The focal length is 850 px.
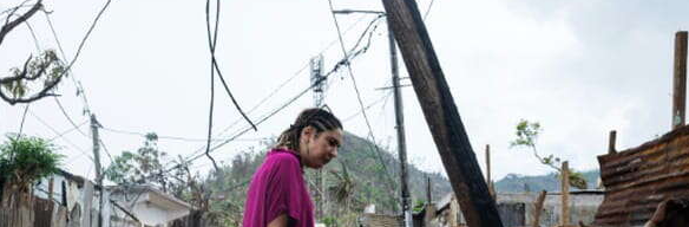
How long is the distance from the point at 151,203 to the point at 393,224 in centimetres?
1020

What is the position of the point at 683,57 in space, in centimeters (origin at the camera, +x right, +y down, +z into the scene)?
(228, -38, 586)

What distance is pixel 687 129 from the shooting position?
5.09m

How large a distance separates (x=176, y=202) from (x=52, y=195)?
11.9m

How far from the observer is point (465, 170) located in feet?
11.0

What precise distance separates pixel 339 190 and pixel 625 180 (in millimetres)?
24069

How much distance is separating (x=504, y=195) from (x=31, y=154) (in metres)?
13.0

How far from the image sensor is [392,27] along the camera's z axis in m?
3.65

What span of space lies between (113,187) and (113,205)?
726 mm

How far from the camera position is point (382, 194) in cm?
6894

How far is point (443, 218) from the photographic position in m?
25.7

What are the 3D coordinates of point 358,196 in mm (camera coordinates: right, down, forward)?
(1039, 6486, 66239)

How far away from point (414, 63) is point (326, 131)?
0.46 m

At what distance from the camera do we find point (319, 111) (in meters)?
3.43

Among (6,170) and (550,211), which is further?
(550,211)

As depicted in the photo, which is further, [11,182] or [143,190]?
[143,190]

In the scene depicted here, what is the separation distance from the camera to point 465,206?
3.39 m

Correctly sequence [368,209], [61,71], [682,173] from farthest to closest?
[368,209]
[61,71]
[682,173]

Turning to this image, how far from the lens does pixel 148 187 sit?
2416 cm

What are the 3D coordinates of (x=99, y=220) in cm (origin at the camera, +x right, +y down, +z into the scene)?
(-544, 237, 1852)

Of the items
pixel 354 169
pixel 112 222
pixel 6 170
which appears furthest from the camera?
pixel 354 169

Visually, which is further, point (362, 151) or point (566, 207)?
point (362, 151)

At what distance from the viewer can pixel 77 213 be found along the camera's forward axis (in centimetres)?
1676
